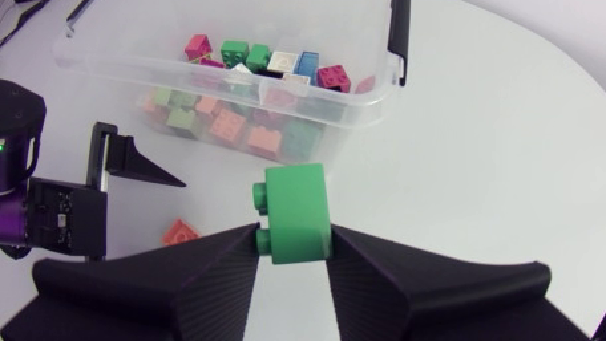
Calculate the distance from the point at (388,1) to the point at (108,16).
(A) 0.503 m
(B) 0.970 m
(C) 0.135 m
(D) 0.261 m

D

What's the depth of the green brick located at (297,214) in this frame?
(A) 0.056 m
(B) 0.102 m
(C) 0.030 m
(D) 0.017 m

B

Give me the range from the camera to the point at (47,108).
(A) 0.370 m
(B) 0.179 m

A

Which has the larger depth value, the point at (388,1) or the point at (108,16)?
(A) the point at (388,1)
(B) the point at (108,16)

B

Estimate depth: the point at (307,275).
(A) 0.163 m
(B) 0.286 m

B

I'd like to know the distance between the green brick located at (297,214) and the point at (493,235).
(A) 0.298 m
(B) 0.160 m

A

hey which is further back, the point at (83,114) or the point at (493,235)
(A) the point at (493,235)
(B) the point at (83,114)

B

